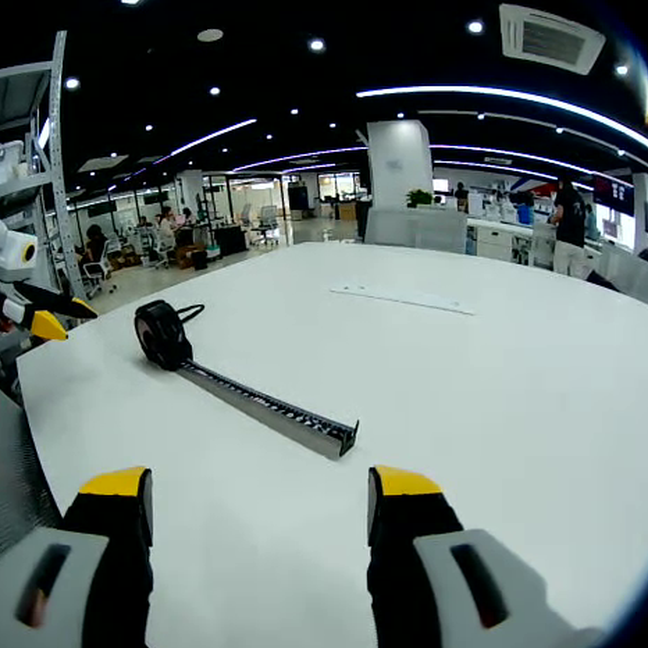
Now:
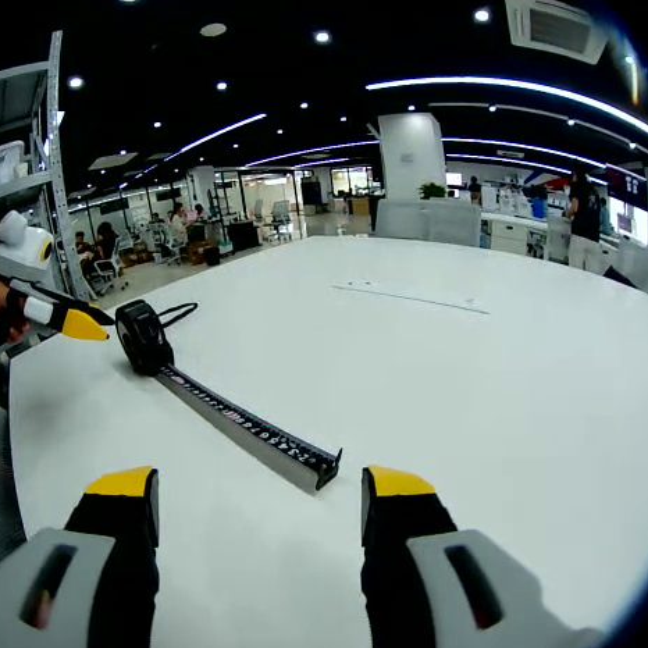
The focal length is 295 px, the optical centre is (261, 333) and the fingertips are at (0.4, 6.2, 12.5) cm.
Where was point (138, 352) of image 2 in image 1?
[158, 348]
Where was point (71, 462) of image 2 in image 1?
[102, 451]
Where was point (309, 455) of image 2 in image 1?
[331, 428]
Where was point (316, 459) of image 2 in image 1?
[337, 431]
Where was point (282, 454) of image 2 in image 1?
[308, 429]
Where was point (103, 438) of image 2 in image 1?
[128, 430]
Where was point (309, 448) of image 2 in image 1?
[330, 423]
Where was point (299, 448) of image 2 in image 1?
[322, 423]
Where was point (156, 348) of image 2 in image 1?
[176, 344]
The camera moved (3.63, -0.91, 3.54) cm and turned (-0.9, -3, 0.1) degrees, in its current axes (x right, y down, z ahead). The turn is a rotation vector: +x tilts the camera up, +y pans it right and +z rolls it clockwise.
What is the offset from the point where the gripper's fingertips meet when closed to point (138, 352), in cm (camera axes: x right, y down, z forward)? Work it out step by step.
In image 1: (158, 348)
Lens distortion: too large to triangulate
Depth by eye ≈ 33.3 cm
Right of the camera ≈ -14.9 cm
Down from the camera ≈ 2.3 cm
From the fingertips = (right, down, depth) − fingertips = (-14.9, 2.3, 33.3) − (0.4, 6.2, 12.5) = (-15.3, -3.9, 20.8) cm
Between the fingers? no
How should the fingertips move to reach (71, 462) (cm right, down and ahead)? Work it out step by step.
In image 1: (102, 451)
Lens distortion: too large to triangulate
Depth by eye ≈ 21.3 cm
Right of the camera ≈ -17.7 cm
Down from the camera ≈ 12.0 cm
From the fingertips = (right, down, depth) − fingertips = (-17.7, 12.0, 21.3) − (0.4, 6.2, 12.5) = (-18.1, 5.8, 8.8) cm
Between the fingers? no
